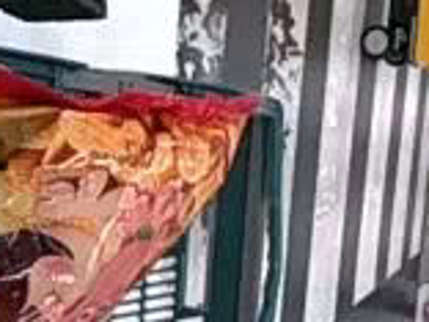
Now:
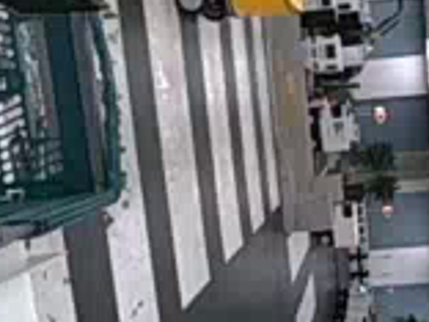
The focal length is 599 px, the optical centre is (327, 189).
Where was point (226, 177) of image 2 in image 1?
[373, 218]
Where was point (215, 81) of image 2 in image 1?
[382, 123]
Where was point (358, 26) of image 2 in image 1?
out of view
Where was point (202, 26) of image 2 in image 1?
[380, 69]
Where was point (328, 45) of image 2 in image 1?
out of view
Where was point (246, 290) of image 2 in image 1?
out of view
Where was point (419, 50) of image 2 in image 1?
out of view
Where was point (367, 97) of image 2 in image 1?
out of view
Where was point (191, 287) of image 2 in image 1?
out of view
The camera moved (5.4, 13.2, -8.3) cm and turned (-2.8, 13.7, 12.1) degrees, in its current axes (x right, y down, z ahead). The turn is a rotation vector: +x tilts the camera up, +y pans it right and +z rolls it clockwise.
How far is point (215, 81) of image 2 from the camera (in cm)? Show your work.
In image 1: (382, 123)
Lens distortion: small
Corrected for the turn = (382, 123) rotated by (2.8, -13.7, -12.1) degrees = (220, 98)
Parallax in y = 98 - 81 = 17 px
Pixels from centre = 98 - 189 = -91 px
Depth = (focal length × move down - pixels from centre × move ahead) / parallax = (599 × 13.2 - (-91) × (-8.3)) / 17 = (7906.8 - 755.3) / 17 = 7151.5 / 17 = 420.7 cm
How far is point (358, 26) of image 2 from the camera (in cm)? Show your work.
In image 1: out of view, so can't triangulate
Estimated depth ≈ 943.9 cm
